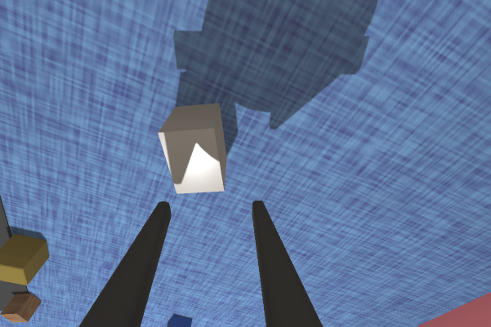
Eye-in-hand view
fingertip-to-cube near (19, 259) displacement	19.1 cm to the left / 10.9 cm down / 3.8 cm forward
fingertip plane to the block near (21, 307)	4.7 cm
side shift to align with pixel (379, 225)	15.0 cm to the right
gripper tip distance to the block near (179, 323)	28.7 cm
depth to the block near (195, 148)	12.4 cm
TCP lateral offset to the block near (21, 307)	25.2 cm to the left
pixel (62, 101) distance from fingertips	12.7 cm
pre-approach fingertip alignment for the block near (195, 148)	0.9 cm to the left / 3.0 cm up
